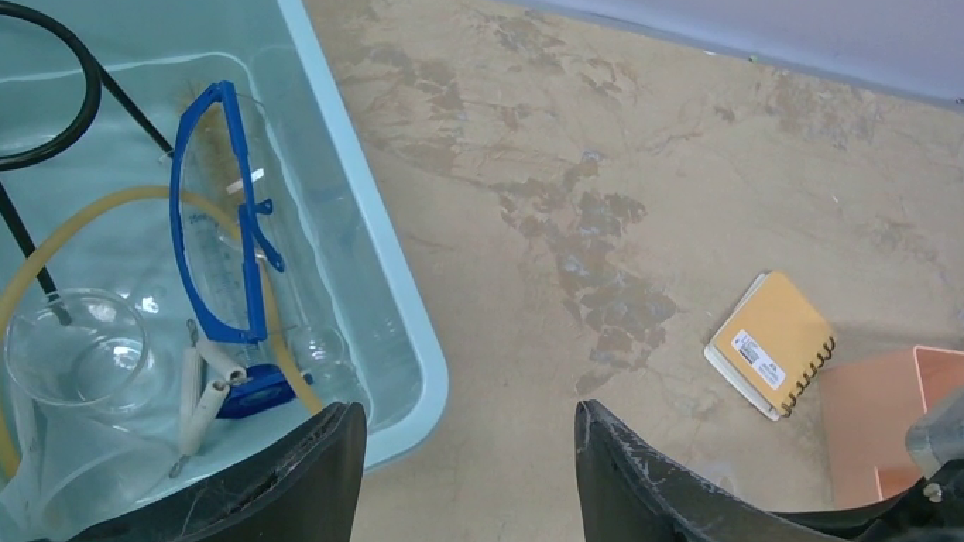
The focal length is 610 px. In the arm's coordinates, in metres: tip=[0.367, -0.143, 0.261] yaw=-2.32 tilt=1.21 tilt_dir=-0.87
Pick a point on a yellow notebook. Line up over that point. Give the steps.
Yellow notebook: pixel (771, 345)
Going straight down, the gripper lands at: (401, 462)
Error right in the image ≈ 0.311 m
Error up in the image ≈ 0.119 m
Image right, in the arm's axes = (cos(yaw), sin(yaw)) = (cos(-2.32), sin(-2.32)) = (-0.681, -0.732)
Image up, in the arm's axes = (-sin(yaw), cos(yaw)) = (0.732, -0.681)
Move = error right * image right + error up * image up = 0.311 * (-0.681, -0.732) + 0.119 * (0.732, -0.681) = (-0.125, -0.309) m
Goal = tip + move = (0.367, -0.143) + (-0.125, -0.309) = (0.242, -0.452) m
Length of the move = sqrt((-0.125)^2 + (-0.309)^2) = 0.333 m
Lined up to begin with (within 0.02 m)? 0.333 >= 0.02, so no
